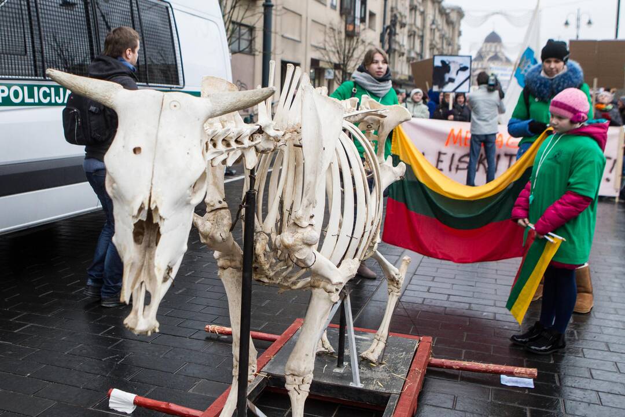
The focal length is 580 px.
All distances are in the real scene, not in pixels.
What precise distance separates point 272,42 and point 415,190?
20.6m

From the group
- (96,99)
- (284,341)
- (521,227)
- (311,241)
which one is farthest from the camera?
(521,227)

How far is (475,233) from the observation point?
19.7 ft

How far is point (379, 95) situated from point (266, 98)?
12.4ft

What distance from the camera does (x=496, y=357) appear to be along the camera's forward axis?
15.4ft

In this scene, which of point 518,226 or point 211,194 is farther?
point 518,226

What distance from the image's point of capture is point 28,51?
588 cm

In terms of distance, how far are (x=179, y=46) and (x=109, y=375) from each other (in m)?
5.36

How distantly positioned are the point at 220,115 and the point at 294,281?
121 centimetres

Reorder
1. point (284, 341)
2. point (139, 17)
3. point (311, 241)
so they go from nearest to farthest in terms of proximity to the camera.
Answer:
1. point (311, 241)
2. point (284, 341)
3. point (139, 17)

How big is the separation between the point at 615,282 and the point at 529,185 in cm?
275

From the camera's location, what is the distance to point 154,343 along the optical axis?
184 inches

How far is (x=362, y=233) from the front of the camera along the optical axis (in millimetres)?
3396

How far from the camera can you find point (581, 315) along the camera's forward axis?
18.6 ft

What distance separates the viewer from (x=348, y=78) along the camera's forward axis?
28.7m

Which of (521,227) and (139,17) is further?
(139,17)

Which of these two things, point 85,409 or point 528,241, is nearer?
point 85,409

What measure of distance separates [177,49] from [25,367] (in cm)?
527

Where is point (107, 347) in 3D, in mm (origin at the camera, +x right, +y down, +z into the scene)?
(-1611, 1088, 4562)

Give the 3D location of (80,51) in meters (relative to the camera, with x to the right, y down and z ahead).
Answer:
(-2.65, -1.79, 6.64)

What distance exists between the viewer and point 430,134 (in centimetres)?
1152

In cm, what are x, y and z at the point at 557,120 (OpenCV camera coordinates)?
(188, -68, 446)

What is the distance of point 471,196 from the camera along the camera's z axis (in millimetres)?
6023
